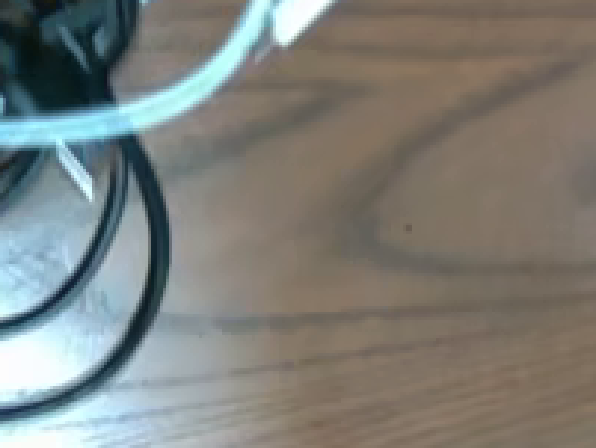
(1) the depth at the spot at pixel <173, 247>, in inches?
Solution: 10.6in
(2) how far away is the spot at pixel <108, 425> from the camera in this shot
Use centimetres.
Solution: 28.3cm
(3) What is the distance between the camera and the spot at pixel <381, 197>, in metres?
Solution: 0.294m
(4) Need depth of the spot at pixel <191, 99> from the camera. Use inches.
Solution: 9.8in
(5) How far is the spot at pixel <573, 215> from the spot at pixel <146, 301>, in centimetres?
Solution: 15.1cm
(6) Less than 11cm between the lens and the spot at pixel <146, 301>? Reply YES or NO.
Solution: NO
